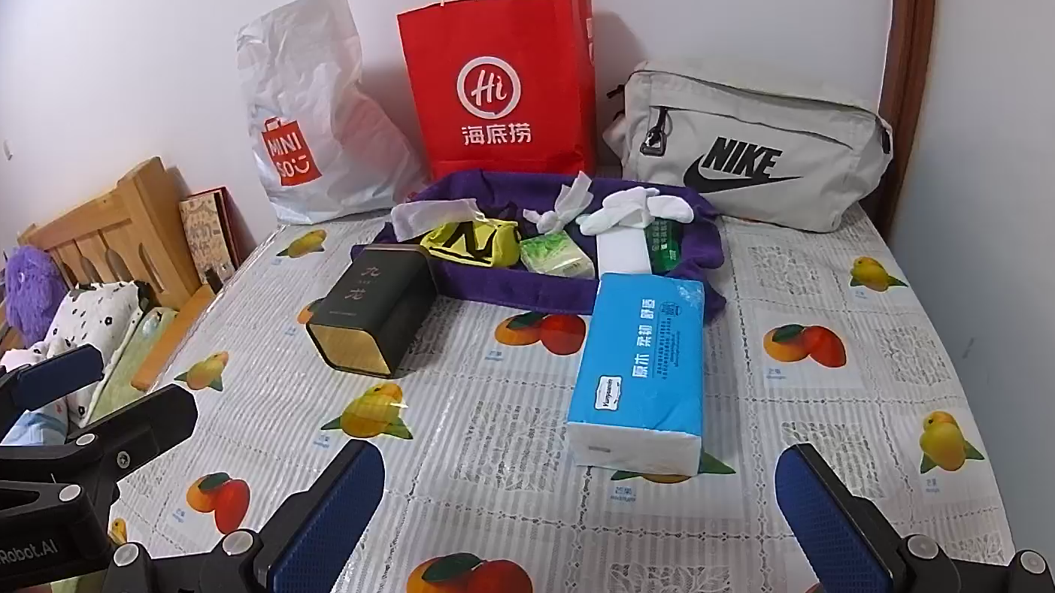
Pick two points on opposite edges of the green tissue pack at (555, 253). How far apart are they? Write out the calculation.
Actual span ≈ 7.1 cm
Edge pixels: (519, 251), (587, 255)
Span in pixels = sqrt((587 - 519)^2 + (255 - 251)^2) = 68 px
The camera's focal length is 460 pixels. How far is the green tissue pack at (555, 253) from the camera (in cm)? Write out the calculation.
Depth = focal length * actual span / span in pixels = 460 * 7.1 / 68 = 48.0 cm
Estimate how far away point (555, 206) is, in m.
0.582
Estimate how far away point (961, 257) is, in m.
0.478
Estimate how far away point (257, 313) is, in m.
0.466
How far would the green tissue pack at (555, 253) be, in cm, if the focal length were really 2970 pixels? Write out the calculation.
Depth = focal length * actual span / span in pixels = 2970 * 7.1 / 68 = 310.1 cm
